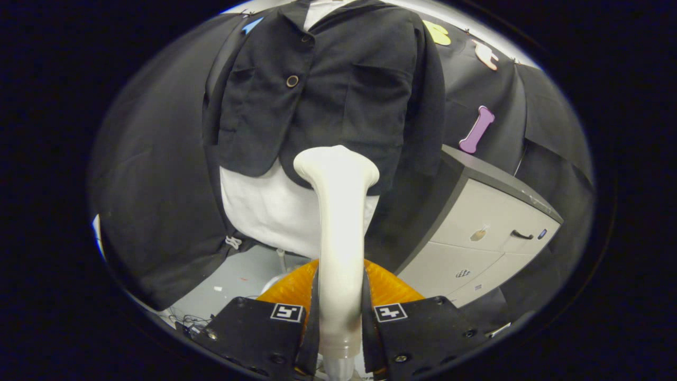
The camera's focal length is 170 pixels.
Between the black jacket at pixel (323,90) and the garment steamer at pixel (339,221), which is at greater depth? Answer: The black jacket.
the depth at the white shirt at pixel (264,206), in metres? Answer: 0.302 m.
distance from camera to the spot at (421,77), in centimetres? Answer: 21.1 cm.
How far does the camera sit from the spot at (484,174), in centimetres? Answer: 18.8 cm.
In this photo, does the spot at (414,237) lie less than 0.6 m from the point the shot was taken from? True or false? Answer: True.
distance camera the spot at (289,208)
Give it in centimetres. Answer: 29.4 cm.
